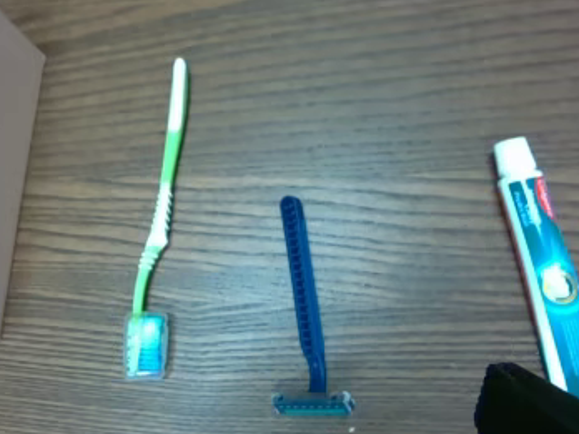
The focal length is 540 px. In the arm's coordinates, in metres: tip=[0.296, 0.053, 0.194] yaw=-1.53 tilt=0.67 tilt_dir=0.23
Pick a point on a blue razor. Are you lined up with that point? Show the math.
Blue razor: pixel (320, 404)
Spot straight below the gripper: (271, 348)
Offset right in the picture ≈ 0.024 m
Offset up in the picture ≈ -0.026 m
Picture right, in the arm's axes = (cos(yaw), sin(yaw)) = (cos(-1.53), sin(-1.53)) = (0.041, -0.999)
Picture up, in the arm's axes = (-sin(yaw), cos(yaw)) = (0.999, 0.041)
Move = offset right × picture right + offset up × picture up = 0.024 × (0.041, -0.999) + (-0.026) × (0.999, 0.041) = (-0.025, -0.025) m
New position = tip + move = (0.296, 0.053) + (-0.025, -0.025) = (0.271, 0.028) m
Distance to move = √((-0.025)² + (-0.025)²) = 0.035 m
Lined up (within 0.02 m)? 0.035 ≥ 0.02, so no
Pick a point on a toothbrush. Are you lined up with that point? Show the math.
Toothbrush: pixel (145, 323)
Spot straight below the gripper: (271, 348)
Offset right in the picture ≈ -0.068 m
Offset up in the picture ≈ 0.013 m
Picture right, in the arm's axes = (cos(yaw), sin(yaw)) = (cos(-1.53), sin(-1.53)) = (0.041, -0.999)
Picture up, in the arm's axes = (-sin(yaw), cos(yaw)) = (0.999, 0.041)
Move = offset right × picture right + offset up × picture up = -0.068 × (0.041, -0.999) + 0.013 × (0.999, 0.041) = (0.010, 0.068) m
New position = tip + move = (0.296, 0.053) + (0.010, 0.068) = (0.306, 0.121) m
Distance to move = √(0.010² + 0.068²) = 0.069 m
Lined up (within 0.02 m)? 0.069 ≥ 0.02, so no
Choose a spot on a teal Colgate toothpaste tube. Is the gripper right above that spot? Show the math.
Teal Colgate toothpaste tube: pixel (578, 364)
Spot straight below the gripper: (271, 348)
Offset right in the picture ≈ 0.145 m
Offset up in the picture ≈ -0.006 m
Picture right, in the arm's axes = (cos(yaw), sin(yaw)) = (cos(-1.53), sin(-1.53)) = (0.041, -0.999)
Picture up, in the arm's axes = (-sin(yaw), cos(yaw)) = (0.999, 0.041)
Move = offset right × picture right + offset up × picture up = 0.145 × (0.041, -0.999) + (-0.006) × (0.999, 0.041) = (0.000, -0.145) m
New position = tip + move = (0.296, 0.053) + (0.000, -0.145) = (0.296, -0.092) m
Distance to move = √(0.000² + (-0.145)²) = 0.145 m
Lined up (within 0.02 m)? 0.145 ≥ 0.02, so no
